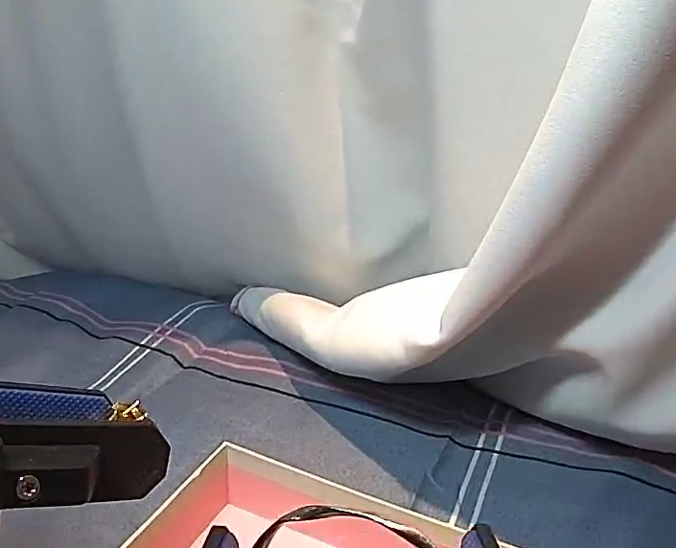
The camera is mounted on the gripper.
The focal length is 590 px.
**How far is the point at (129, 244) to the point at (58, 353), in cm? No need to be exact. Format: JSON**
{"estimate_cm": 13}

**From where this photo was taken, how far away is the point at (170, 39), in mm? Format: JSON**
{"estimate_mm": 393}

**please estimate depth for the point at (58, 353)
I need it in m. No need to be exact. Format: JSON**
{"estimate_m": 0.50}

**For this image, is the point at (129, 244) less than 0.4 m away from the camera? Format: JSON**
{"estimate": false}

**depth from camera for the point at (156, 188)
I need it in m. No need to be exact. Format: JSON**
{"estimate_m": 0.50}

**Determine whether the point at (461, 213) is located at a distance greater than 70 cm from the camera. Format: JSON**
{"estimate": false}

